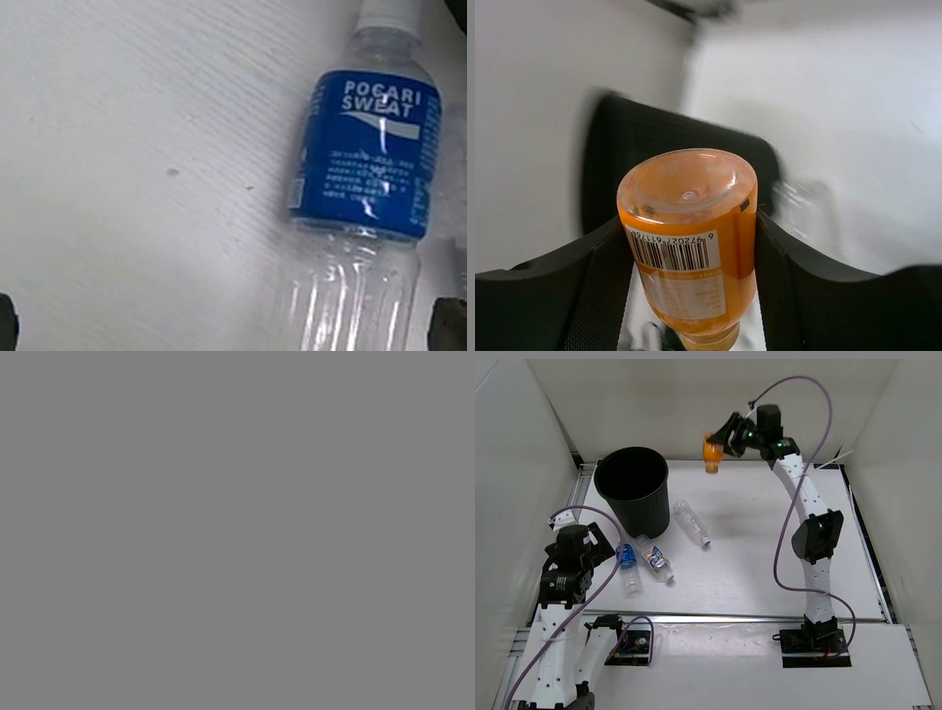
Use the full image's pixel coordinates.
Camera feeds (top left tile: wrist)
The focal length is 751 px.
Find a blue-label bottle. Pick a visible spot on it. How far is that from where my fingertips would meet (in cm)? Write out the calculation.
Where the fingertips would meet: pixel (217, 312), depth ~ 14.9 cm
Blue-label bottle: pixel (362, 232), depth ~ 32.8 cm
Ahead = object depth - fingertip depth = 32.8 - 14.9 = 17.9 cm
Right of the fingertips ~ 5.7 cm
Down from the fingertips ~ -1.5 cm
Total distance = sqrt(ahead**2 + right**2 + down**2) = sqrt(17.9**2 + 5.7**2 + (-1.5)**2) = 18.8 cm
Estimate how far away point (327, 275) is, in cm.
34.0
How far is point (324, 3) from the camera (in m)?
0.39
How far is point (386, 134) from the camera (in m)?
0.33
